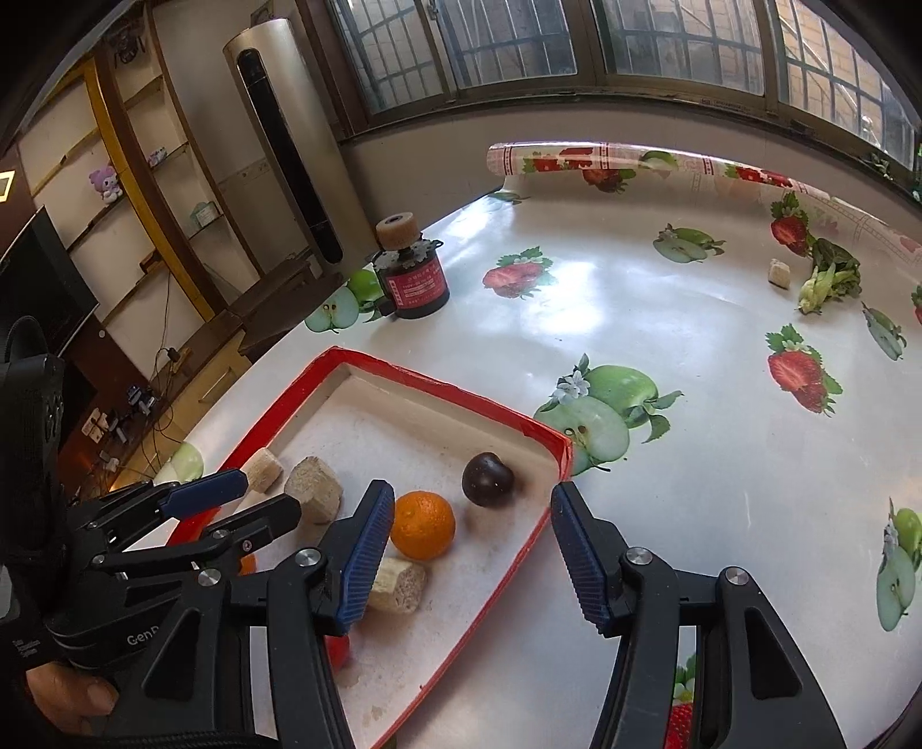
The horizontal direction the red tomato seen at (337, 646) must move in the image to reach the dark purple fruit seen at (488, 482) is right.
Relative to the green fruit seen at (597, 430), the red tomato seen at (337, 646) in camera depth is closer.
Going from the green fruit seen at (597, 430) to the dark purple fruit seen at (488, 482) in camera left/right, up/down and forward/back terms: 3 inches to the left, 1 inch down and 1 inch back.
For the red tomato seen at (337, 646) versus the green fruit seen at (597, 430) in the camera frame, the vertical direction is down.
